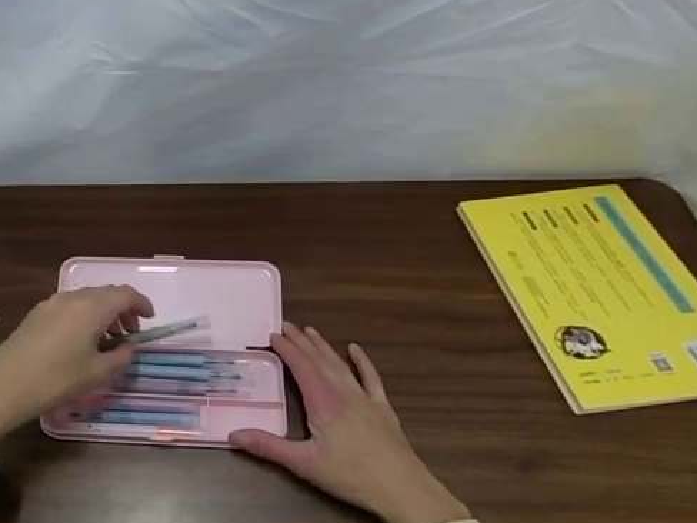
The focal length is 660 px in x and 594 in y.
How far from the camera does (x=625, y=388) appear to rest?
635 millimetres

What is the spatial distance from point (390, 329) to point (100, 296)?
283 mm

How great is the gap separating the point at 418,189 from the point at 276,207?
0.510 feet

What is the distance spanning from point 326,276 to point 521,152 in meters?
0.229

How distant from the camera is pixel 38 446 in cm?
49.5

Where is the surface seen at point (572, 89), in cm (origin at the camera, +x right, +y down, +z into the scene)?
(17.3, -15.8, 62.5)

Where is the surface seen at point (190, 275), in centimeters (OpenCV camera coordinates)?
(-13.6, 1.4, 57.7)

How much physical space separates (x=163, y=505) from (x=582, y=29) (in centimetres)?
50.9

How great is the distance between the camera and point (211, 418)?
53.7cm

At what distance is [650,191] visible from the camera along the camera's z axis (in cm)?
80.2

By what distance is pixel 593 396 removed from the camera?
623 millimetres

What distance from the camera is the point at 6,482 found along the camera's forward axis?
478mm

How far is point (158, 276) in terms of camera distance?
1.869ft

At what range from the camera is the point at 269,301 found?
59.3 centimetres

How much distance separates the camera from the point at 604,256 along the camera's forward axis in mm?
720

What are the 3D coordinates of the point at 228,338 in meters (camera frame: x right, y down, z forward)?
(-0.101, 0.074, 0.572)

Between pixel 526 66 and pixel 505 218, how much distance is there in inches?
7.18

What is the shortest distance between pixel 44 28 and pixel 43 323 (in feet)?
0.909
